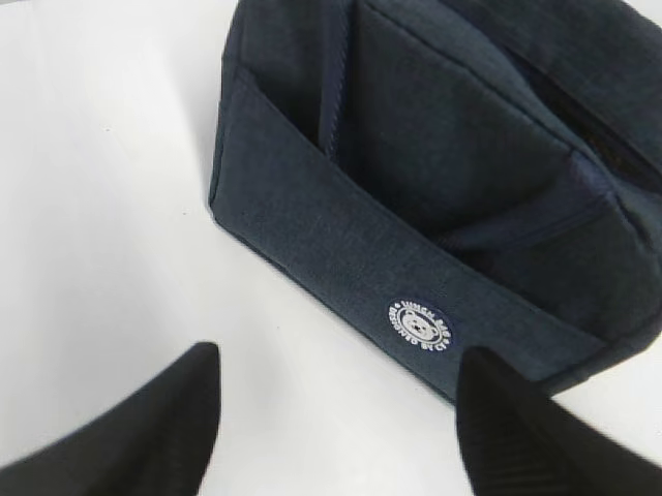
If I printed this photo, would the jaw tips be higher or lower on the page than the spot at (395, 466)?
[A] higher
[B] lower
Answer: [A]
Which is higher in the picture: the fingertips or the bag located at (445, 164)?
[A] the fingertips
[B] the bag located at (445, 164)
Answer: [B]
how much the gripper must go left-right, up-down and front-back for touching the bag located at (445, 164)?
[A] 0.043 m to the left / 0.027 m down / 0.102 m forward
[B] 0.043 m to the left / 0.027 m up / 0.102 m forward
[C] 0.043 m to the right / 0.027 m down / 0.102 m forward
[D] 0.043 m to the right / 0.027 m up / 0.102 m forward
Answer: [D]
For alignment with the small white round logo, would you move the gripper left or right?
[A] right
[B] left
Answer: [A]
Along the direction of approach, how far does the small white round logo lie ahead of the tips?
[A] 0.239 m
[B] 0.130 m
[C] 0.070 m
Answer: [B]
